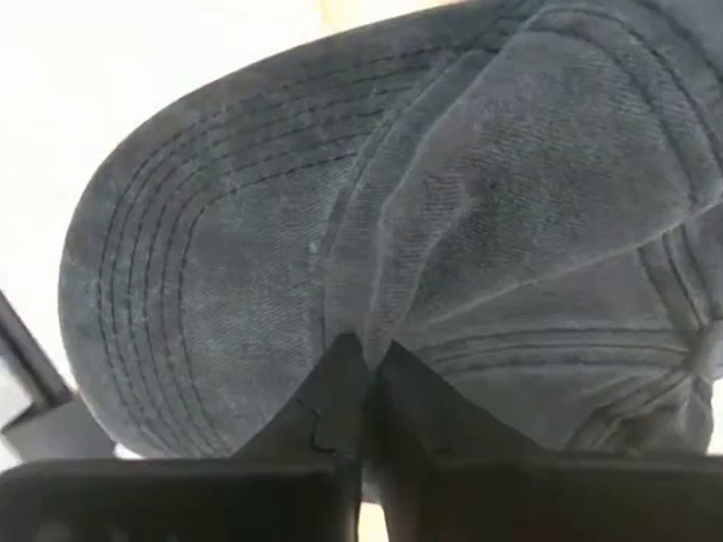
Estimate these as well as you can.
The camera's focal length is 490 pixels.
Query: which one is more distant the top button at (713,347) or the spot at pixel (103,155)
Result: spot at pixel (103,155)
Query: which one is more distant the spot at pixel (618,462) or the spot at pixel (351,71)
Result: spot at pixel (351,71)
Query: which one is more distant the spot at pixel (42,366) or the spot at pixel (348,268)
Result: spot at pixel (42,366)
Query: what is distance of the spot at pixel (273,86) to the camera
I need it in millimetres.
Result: 101
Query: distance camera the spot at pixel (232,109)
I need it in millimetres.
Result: 103
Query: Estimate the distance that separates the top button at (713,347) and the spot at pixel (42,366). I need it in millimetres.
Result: 229
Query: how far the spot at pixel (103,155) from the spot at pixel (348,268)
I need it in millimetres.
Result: 109
